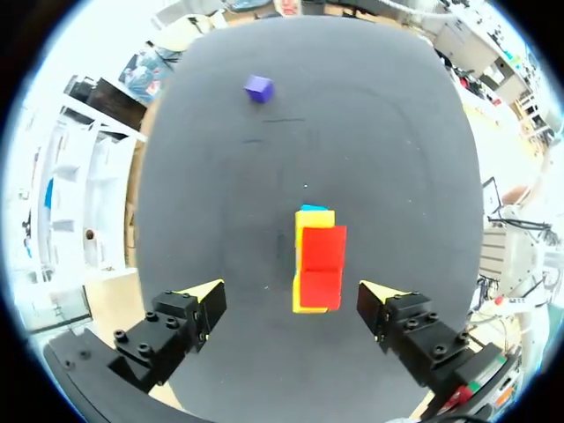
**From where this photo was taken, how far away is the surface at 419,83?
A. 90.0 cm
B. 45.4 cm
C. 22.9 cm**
C

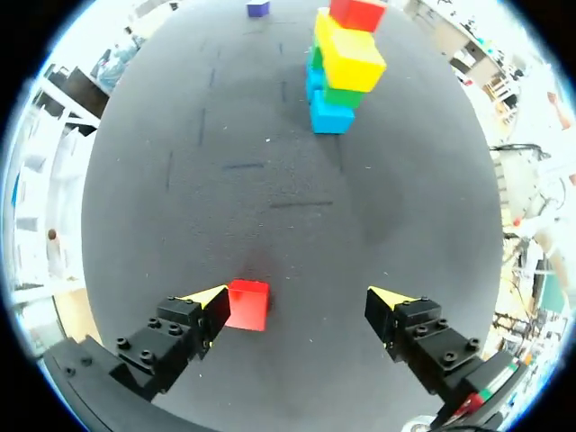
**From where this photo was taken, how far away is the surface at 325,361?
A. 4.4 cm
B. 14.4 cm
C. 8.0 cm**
B

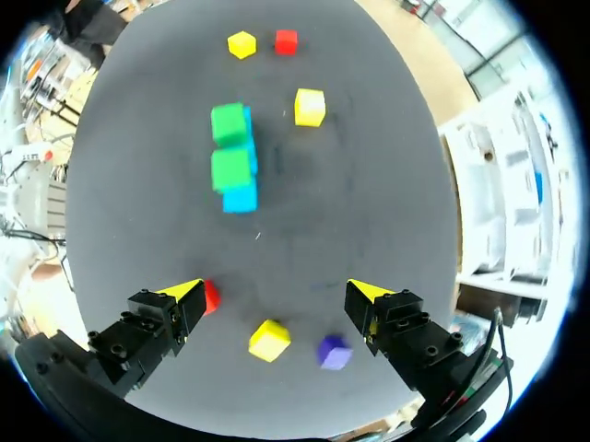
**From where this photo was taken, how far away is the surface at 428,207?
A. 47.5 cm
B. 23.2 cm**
B

